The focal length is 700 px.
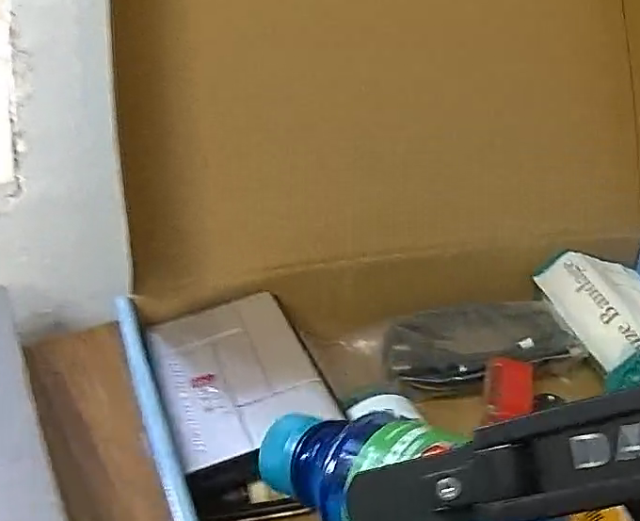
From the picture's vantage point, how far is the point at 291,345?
0.30 meters

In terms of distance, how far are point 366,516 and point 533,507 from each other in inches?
1.89

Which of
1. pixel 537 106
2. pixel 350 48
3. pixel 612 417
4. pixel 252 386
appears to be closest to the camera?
pixel 612 417

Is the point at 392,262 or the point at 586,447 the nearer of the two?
the point at 586,447

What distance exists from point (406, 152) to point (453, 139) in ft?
0.10

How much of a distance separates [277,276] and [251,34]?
0.12m

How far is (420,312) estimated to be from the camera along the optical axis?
14.70 inches

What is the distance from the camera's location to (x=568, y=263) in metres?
0.39

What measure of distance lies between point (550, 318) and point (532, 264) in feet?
0.14

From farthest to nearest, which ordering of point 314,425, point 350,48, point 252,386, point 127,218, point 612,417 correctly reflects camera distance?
point 350,48, point 127,218, point 252,386, point 314,425, point 612,417

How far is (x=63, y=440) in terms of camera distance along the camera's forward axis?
0.31 metres

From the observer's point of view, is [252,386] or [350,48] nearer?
[252,386]

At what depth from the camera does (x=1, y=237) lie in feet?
1.25

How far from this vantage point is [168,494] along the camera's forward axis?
0.21m

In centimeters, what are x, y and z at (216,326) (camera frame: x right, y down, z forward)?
(-4.6, 2.8, 31.6)

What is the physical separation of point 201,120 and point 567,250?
22.0 cm

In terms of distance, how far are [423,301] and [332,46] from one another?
0.467ft

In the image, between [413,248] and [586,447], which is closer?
[586,447]

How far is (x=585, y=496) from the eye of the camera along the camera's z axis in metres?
0.12

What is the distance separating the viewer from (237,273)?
33.7cm

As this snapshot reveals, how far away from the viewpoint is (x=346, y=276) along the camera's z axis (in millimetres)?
357

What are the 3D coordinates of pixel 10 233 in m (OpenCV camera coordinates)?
(-0.178, -0.024, 0.382)

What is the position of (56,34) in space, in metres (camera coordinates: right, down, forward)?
(-0.141, -0.126, 0.347)
